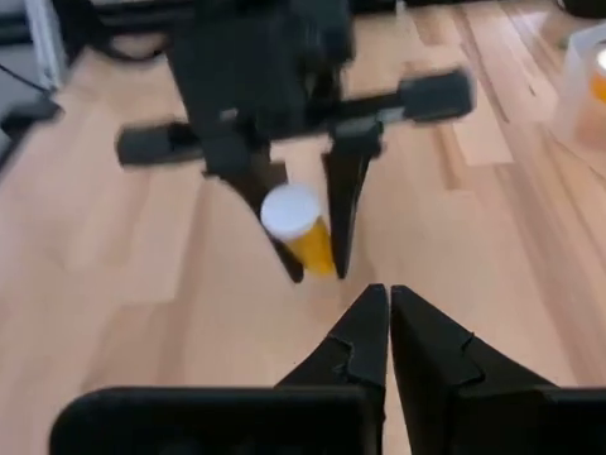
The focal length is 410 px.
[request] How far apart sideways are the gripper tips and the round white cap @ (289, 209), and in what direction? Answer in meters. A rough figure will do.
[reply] From here, 0.04 m left.
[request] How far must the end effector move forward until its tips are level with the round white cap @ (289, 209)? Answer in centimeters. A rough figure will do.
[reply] 10 cm in the pointing direction.
